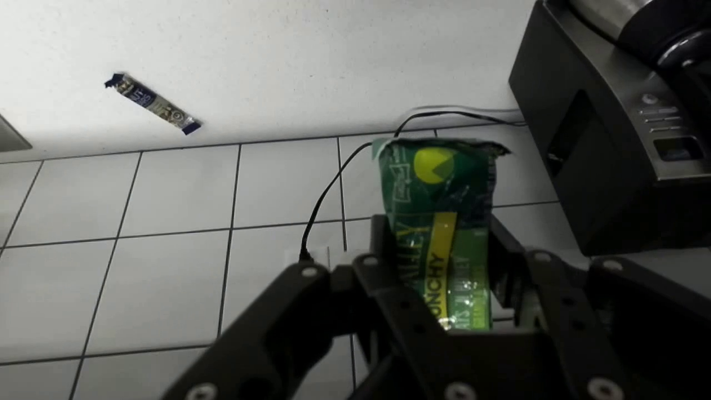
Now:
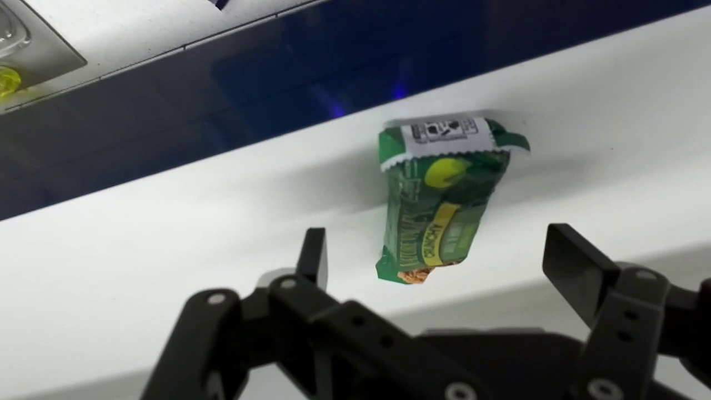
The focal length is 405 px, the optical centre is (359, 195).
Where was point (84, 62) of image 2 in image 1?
[29, 147]
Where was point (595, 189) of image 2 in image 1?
out of view
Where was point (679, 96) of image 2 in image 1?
out of view
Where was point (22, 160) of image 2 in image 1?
out of view
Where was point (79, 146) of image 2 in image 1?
out of view
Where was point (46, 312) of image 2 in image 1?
out of view
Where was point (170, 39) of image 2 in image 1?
[128, 144]
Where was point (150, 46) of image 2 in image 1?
[105, 146]
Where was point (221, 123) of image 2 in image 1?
out of view
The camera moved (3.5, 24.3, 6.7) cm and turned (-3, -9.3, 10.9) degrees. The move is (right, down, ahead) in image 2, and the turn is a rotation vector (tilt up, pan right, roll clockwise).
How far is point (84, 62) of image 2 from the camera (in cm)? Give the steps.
In image 1: (29, 147)
Lens distortion: small
Corrected for the turn = (29, 147) rotated by (3, 9.3, -10.9) degrees = (121, 183)
Shift in y = 183 - 62 = 121 px
Pixels from centre = 183 - 195 = -12 px
Depth = (focal length * move down - pixels from centre * move ahead) / shift = (405 * 24.3 - (-12) * 6.7) / 121 = (9841.5 - (-80.4)) / 121 = 9921.9 / 121 = 82.0 cm
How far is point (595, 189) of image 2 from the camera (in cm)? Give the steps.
In image 1: out of view, so can't triangulate
Depth by eye ≈ 20.4 cm
